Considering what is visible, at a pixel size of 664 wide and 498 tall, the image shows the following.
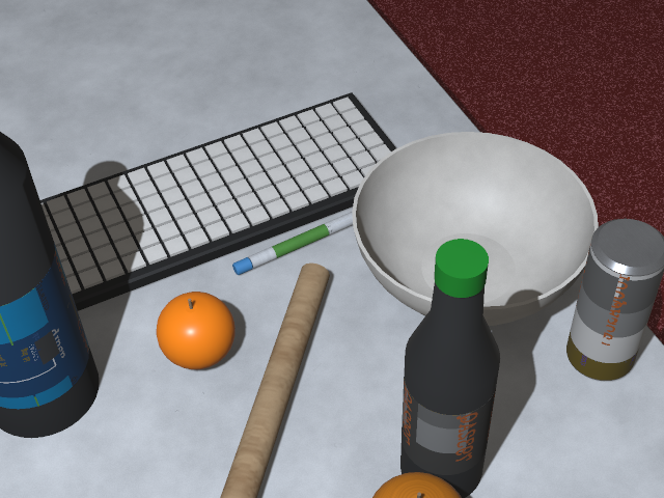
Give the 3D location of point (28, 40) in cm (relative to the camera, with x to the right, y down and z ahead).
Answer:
(-32.3, -22.2, 111.9)

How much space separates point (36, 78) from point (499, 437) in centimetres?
60.8

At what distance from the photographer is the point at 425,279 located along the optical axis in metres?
0.879

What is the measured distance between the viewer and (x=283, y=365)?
0.799 m

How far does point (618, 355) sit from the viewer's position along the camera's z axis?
78.2cm

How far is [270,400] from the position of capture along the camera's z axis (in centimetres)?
77.8

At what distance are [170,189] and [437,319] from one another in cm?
39.6

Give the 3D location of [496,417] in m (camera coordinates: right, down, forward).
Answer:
(0.124, 0.127, 0.793)

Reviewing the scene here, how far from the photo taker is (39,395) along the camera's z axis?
75.6 centimetres

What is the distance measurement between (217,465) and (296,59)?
0.475m

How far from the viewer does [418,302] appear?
2.590ft

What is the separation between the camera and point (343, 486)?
758 millimetres

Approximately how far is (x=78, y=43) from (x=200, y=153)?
0.243 metres

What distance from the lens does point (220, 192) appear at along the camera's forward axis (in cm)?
93.6

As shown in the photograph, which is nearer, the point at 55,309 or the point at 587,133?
the point at 55,309

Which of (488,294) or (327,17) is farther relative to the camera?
(327,17)

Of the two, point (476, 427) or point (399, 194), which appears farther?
point (399, 194)
